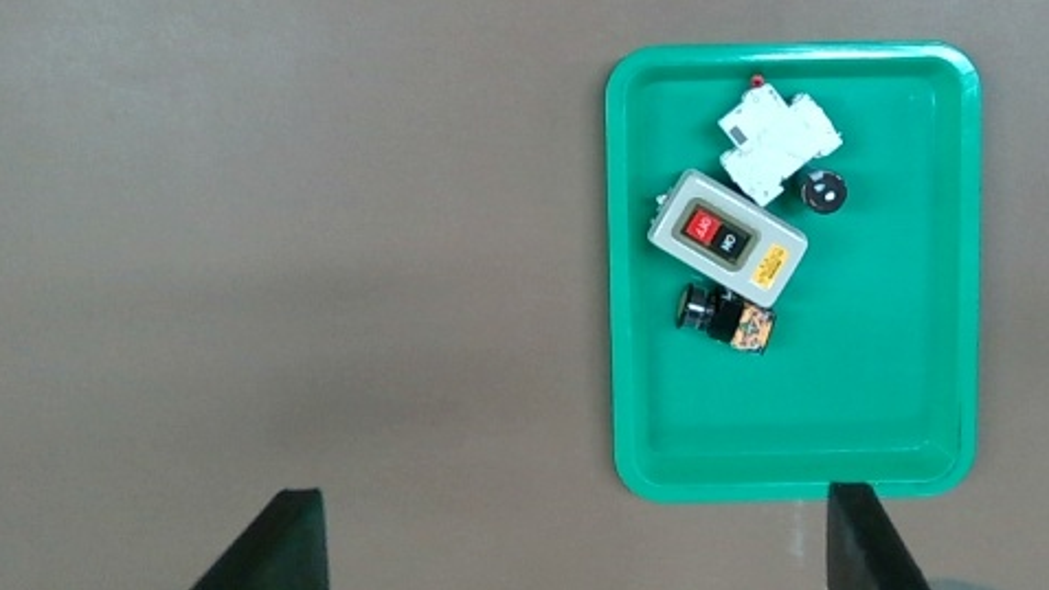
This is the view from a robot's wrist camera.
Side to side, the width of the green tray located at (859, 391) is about 262 millimetres.
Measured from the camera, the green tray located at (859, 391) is 636 millimetres away.
